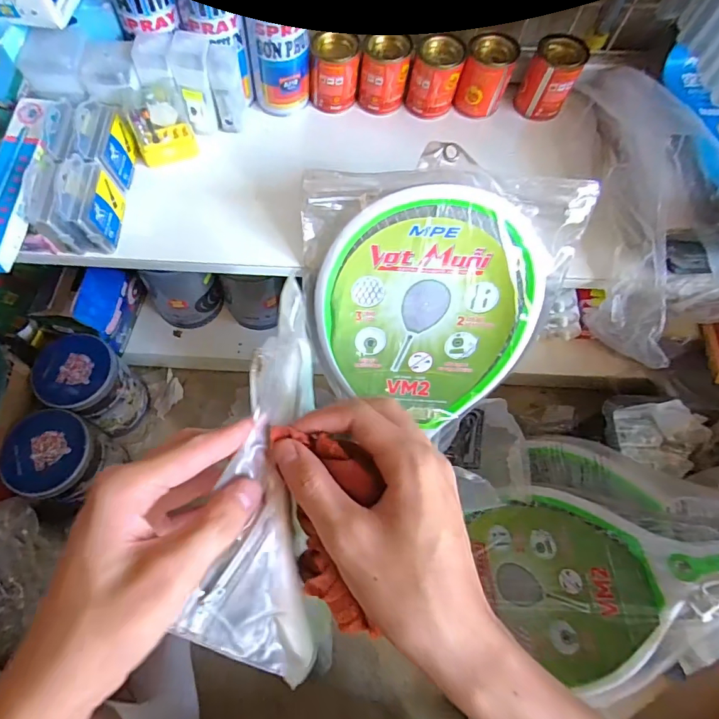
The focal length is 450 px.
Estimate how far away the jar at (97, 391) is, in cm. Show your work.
Edge pixels: (36, 357), (149, 408)
Real size ≈ 19.2 cm
Size in the image = sqrt((149 - 36)^2 + (408 - 357)^2) = 124 px
Distance = focal length * real size / size in the image = 450 * 19.2 / 124 = 69.7 cm
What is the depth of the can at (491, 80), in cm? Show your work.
Edge pixels: (499, 32), (475, 118)
Real size ≈ 10.2 cm
Size in the image = sqrt((499 - 475)^2 + (118 - 32)^2) = 89 px
Distance = focal length * real size / size in the image = 450 * 10.2 / 89 = 51.6 cm
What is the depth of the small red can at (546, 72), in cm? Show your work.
Edge pixels: (571, 35), (529, 119)
Real size ≈ 10.8 cm
Size in the image = sqrt((571 - 529)^2 + (119 - 35)^2) = 94 px
Distance = focal length * real size / size in the image = 450 * 10.8 / 94 = 51.7 cm
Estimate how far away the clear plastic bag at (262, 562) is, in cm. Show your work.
Edge pixels: (299, 284), (194, 644)
Real size ≈ 24.0 cm
Size in the image = sqrt((299 - 194)^2 + (644 - 284)^2) = 375 px
Distance = focal length * real size / size in the image = 450 * 24.0 / 375 = 28.8 cm
